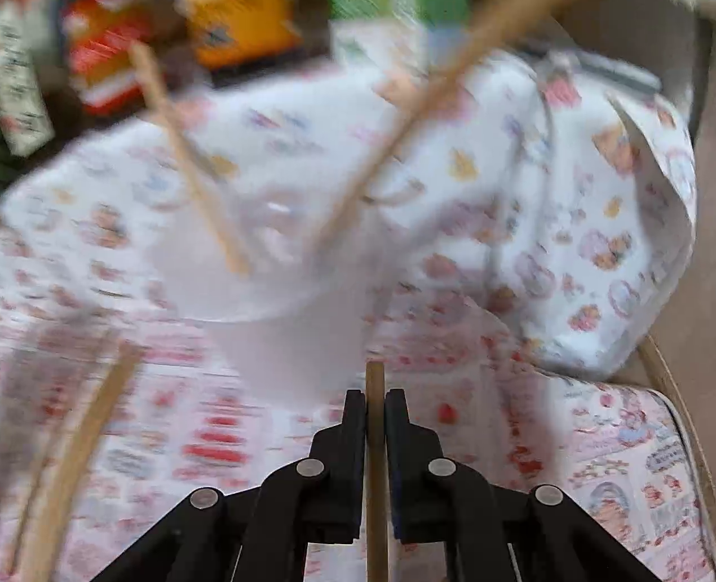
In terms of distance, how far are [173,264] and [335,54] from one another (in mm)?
152

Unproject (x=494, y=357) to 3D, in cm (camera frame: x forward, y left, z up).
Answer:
(18.6, -7.9, -3.8)

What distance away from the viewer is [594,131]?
0.473ft

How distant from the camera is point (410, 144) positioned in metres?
0.17

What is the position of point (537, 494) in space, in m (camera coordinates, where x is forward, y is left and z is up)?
(0.060, -0.040, -0.045)

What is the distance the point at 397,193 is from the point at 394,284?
76 millimetres

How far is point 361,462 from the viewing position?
0.262 ft

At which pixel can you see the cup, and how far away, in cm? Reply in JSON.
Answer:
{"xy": [273, 290], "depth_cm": 11.5}

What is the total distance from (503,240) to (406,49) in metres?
0.13

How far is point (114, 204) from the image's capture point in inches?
7.50

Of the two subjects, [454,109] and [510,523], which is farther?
[454,109]

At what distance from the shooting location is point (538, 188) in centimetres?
17.6

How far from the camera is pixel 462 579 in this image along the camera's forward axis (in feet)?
0.13

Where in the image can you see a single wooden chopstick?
(375, 521)

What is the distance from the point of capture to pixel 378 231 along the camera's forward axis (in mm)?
207

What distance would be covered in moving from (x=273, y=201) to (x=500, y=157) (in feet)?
0.43

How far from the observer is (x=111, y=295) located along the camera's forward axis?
252mm

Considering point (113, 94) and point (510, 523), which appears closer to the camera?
point (510, 523)

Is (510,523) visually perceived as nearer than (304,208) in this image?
Yes
